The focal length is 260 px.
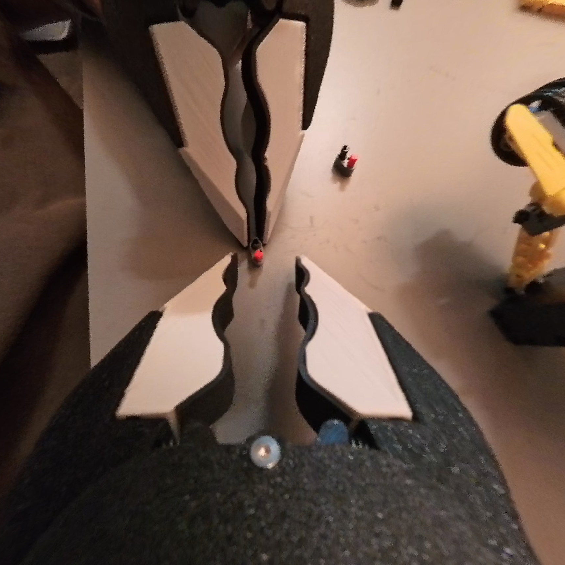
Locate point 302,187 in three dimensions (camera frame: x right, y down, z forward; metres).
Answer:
(0.013, -0.064, 0.179)

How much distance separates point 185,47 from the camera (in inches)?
4.00

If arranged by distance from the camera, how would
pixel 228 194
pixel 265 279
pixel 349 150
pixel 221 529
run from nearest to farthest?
1. pixel 221 529
2. pixel 228 194
3. pixel 265 279
4. pixel 349 150

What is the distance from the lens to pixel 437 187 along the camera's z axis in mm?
186

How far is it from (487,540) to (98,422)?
7.6 cm

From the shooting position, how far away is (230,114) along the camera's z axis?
18.5 centimetres

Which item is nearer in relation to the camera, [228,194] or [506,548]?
[506,548]

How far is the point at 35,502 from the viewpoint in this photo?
0.152ft

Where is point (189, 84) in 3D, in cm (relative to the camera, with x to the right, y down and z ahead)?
(-3.8, -8.2, 10.7)

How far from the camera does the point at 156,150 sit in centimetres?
17.6

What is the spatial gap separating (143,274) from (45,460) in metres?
0.122

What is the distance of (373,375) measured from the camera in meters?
0.073

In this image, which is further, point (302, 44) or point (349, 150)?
point (349, 150)

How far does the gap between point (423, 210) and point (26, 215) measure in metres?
0.249

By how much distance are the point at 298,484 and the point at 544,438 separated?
19.5cm

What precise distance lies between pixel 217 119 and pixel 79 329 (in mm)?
148

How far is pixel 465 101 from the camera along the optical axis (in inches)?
7.88

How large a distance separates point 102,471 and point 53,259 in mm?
155

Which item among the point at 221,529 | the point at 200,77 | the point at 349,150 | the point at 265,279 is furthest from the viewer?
the point at 349,150

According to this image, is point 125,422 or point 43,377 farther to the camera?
point 43,377

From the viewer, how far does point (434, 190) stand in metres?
0.186

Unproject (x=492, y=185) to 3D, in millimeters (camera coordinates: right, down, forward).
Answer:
(144, -67, 189)

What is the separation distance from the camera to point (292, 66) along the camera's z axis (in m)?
0.120
